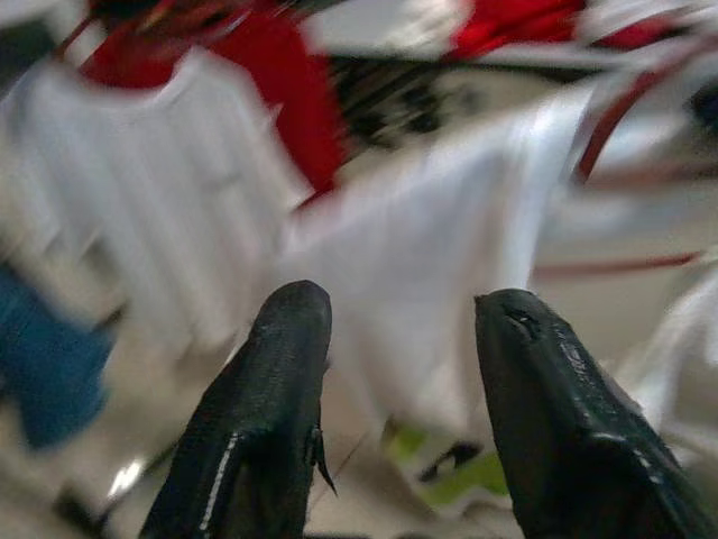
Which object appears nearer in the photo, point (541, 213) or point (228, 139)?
point (541, 213)

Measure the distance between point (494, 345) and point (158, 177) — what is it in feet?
2.264

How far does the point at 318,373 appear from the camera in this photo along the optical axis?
0.259 feet

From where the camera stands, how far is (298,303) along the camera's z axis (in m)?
0.088

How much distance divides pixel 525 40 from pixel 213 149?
1.613ft

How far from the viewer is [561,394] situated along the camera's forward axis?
0.064m

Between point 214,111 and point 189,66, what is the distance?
65 mm

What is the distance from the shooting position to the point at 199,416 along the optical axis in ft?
0.206

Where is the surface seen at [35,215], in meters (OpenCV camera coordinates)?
(-0.500, -0.090, 0.679)

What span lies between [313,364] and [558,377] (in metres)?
0.038

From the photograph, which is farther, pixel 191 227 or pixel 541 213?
pixel 191 227

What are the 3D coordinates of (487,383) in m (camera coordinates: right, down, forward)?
(0.025, 0.022, 0.093)

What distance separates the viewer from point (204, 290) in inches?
31.23

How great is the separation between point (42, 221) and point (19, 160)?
9.3 centimetres

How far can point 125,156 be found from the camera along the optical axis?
64.4cm

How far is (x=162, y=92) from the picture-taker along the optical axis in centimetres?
60.7

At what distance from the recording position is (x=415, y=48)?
71.6cm

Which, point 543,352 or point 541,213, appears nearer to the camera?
point 543,352

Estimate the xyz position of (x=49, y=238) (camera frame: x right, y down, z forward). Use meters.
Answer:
(-0.495, -0.056, 0.704)

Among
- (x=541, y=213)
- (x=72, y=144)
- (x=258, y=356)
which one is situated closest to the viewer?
(x=258, y=356)

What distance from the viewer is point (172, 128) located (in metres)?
0.637

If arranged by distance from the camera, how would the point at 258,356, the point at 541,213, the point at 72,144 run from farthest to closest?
the point at 72,144 → the point at 541,213 → the point at 258,356
